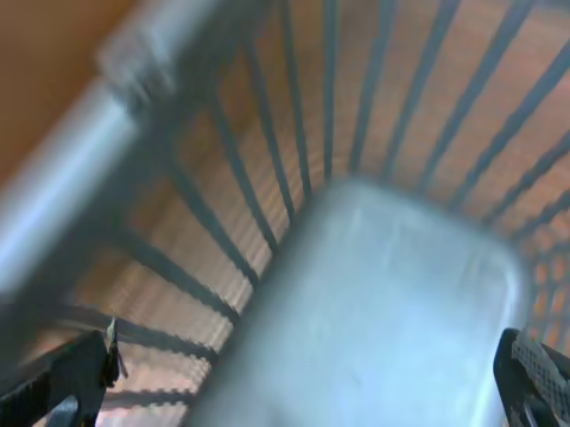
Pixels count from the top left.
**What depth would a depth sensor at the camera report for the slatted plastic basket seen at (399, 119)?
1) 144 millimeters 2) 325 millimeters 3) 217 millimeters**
2

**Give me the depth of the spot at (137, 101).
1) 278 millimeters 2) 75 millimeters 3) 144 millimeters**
3

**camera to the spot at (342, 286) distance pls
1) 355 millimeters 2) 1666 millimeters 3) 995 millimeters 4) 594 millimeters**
1

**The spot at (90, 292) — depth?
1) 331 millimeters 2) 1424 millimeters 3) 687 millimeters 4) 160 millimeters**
4

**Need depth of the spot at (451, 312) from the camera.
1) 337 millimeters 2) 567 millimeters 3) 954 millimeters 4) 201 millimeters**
1

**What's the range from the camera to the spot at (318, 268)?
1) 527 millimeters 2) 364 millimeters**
2

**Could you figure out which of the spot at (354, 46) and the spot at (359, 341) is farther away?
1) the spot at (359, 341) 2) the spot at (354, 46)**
1

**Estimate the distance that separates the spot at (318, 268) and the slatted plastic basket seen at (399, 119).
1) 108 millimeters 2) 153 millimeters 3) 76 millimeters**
2

